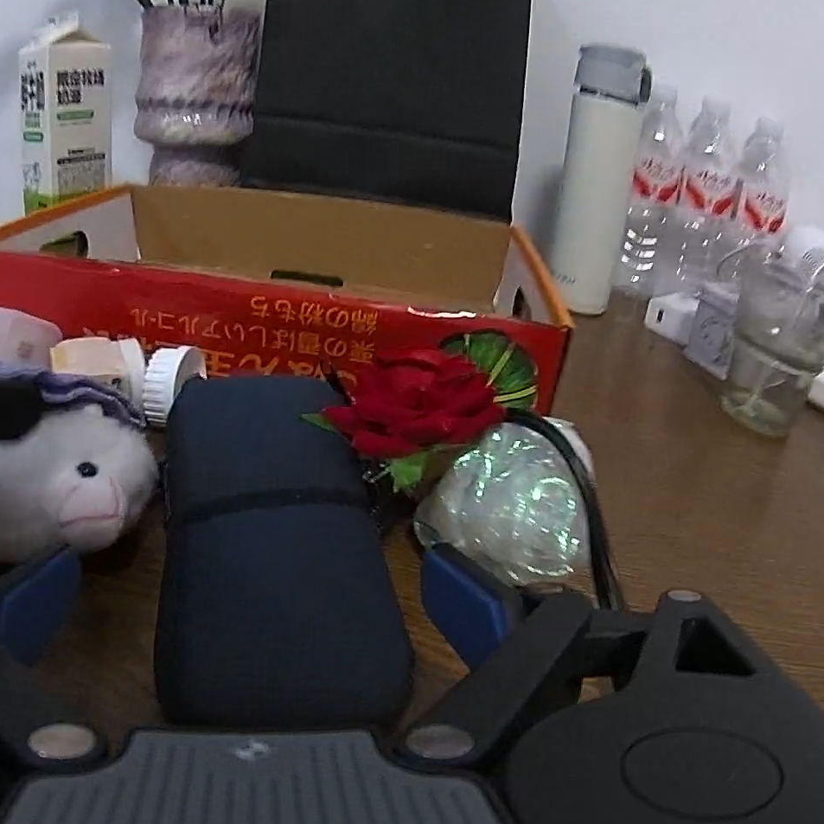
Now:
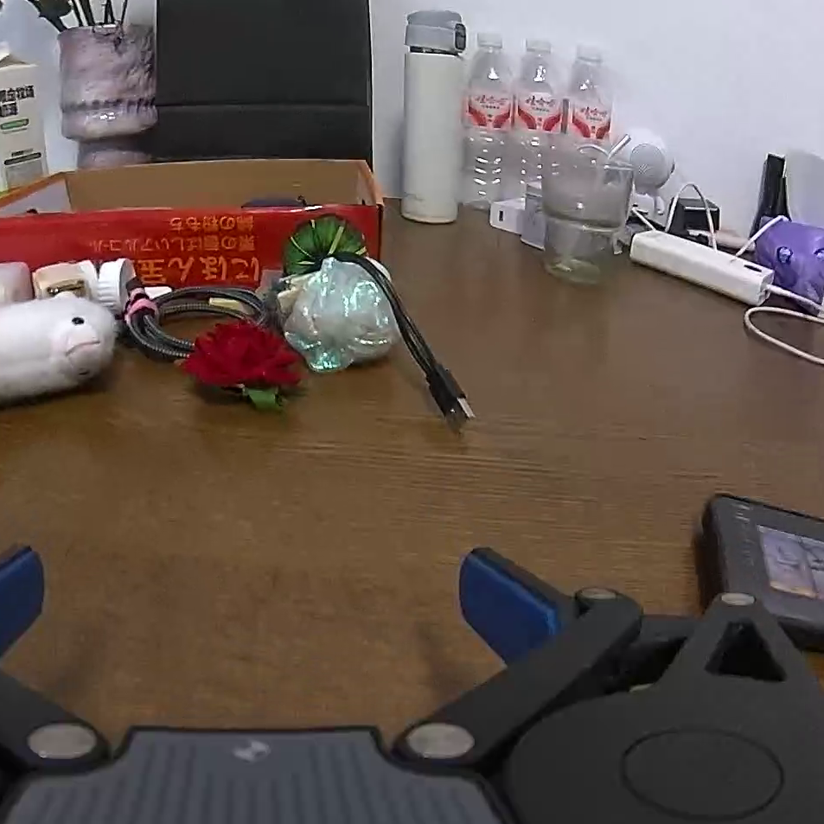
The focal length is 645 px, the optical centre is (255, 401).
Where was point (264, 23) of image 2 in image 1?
[399, 30]
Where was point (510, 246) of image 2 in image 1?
[670, 362]
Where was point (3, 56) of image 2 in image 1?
[70, 30]
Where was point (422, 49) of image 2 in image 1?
[596, 92]
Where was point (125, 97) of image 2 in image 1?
[217, 98]
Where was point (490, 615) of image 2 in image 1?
on the gripper
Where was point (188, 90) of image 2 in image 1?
[294, 100]
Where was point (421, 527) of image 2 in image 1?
out of view
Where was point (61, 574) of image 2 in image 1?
out of view
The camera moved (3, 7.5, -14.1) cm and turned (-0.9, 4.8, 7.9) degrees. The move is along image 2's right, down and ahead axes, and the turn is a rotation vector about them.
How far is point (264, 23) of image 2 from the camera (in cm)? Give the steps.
In image 1: (399, 30)
Lens distortion: too large to triangulate
Depth by eye ≈ 64.4 cm
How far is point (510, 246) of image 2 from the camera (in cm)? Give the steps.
In image 1: (670, 362)
Lens distortion: too large to triangulate
Depth by eye ≈ 59.2 cm
